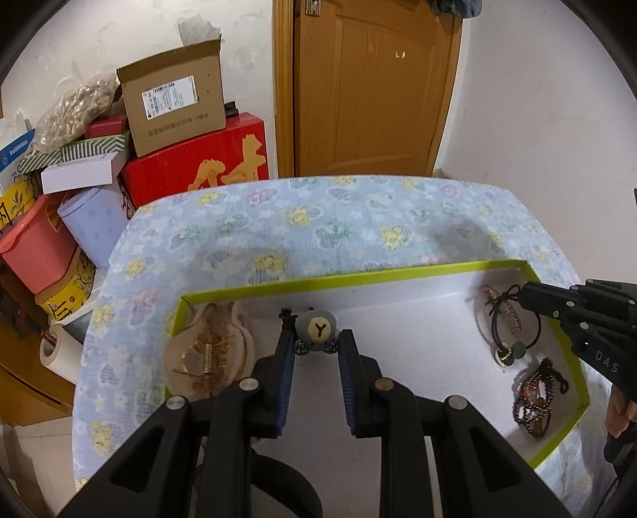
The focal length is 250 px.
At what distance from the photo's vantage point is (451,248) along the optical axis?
21.7cm

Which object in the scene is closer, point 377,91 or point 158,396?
point 158,396

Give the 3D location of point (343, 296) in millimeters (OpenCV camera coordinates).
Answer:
(18, 15, 157)

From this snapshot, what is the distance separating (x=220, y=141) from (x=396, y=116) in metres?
0.806

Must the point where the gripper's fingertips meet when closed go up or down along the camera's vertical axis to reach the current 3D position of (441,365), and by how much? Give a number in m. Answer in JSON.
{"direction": "down", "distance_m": 0.028}

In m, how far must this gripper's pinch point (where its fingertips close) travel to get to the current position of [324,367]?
0.026

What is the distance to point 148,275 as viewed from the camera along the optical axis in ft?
0.608

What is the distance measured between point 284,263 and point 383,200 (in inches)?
5.61

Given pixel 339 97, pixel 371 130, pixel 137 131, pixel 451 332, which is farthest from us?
pixel 371 130

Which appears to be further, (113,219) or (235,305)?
(113,219)

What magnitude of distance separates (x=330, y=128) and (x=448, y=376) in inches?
37.92

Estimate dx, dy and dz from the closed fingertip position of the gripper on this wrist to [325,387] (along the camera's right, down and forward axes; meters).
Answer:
(0.006, 0.033, 0.002)

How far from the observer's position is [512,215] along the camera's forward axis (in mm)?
272

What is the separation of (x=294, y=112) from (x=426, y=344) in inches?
35.63

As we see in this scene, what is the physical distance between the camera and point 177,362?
0.311 feet

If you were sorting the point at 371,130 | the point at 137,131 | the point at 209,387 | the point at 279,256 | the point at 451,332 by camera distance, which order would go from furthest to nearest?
the point at 371,130, the point at 137,131, the point at 279,256, the point at 451,332, the point at 209,387

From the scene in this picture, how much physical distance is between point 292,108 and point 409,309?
0.864m

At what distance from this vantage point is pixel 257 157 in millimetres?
630

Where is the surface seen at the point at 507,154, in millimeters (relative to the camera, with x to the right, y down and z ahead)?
(891, -551, 769)

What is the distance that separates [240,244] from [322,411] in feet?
0.505

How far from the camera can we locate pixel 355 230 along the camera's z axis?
22.7cm

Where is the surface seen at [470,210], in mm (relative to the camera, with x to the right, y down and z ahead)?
(203, -81, 265)

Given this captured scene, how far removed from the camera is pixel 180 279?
0.183 meters

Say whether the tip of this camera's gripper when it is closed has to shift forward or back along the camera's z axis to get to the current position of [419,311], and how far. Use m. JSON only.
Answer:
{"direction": "forward", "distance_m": 0.037}

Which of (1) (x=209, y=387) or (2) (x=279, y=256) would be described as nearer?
(1) (x=209, y=387)

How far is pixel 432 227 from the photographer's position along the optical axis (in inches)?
9.29

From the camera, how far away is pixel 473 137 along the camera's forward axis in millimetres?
944
